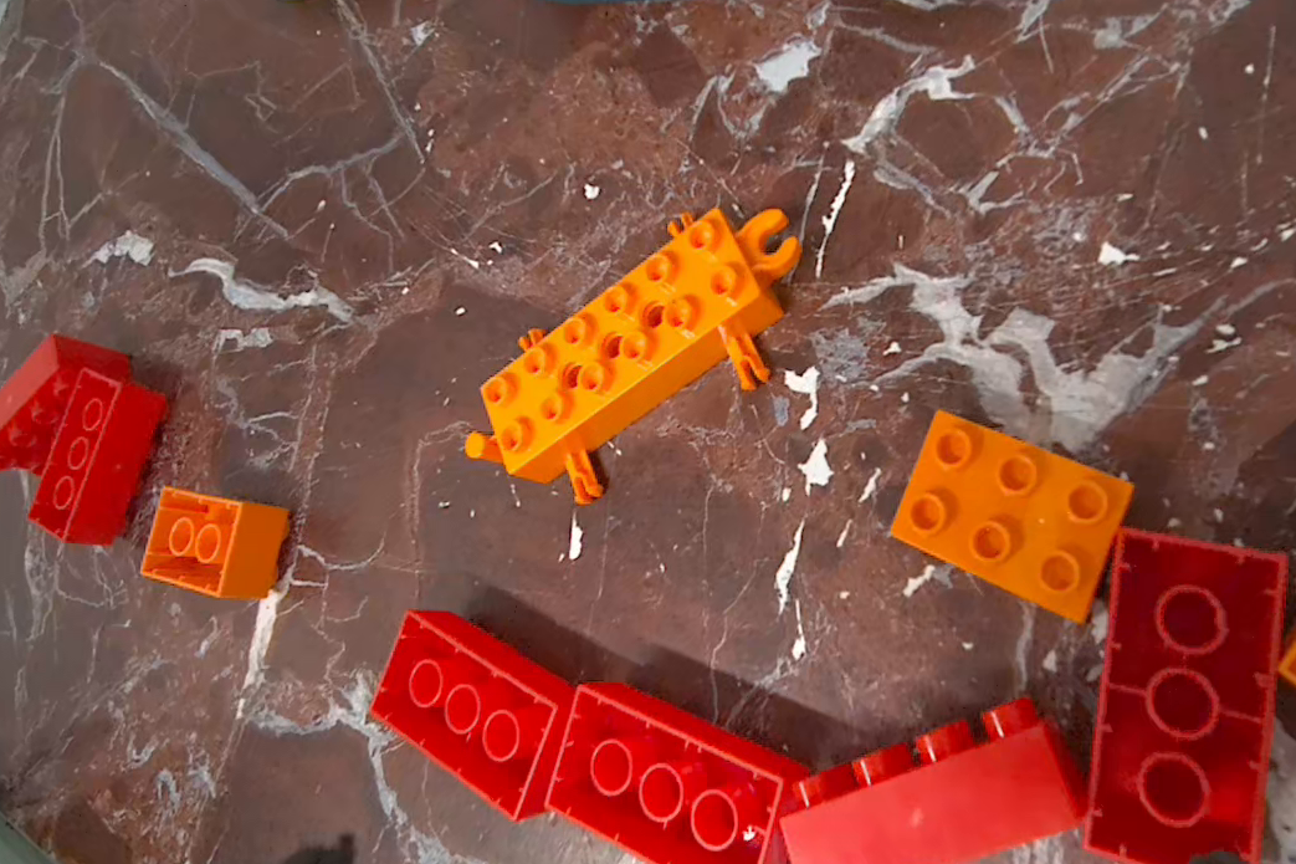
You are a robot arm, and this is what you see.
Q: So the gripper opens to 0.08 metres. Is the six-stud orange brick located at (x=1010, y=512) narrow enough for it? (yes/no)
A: Yes.
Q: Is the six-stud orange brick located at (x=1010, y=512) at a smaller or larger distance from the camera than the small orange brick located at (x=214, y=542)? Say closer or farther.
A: Closer.
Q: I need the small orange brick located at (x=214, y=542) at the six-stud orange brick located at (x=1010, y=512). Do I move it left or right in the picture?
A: Right.
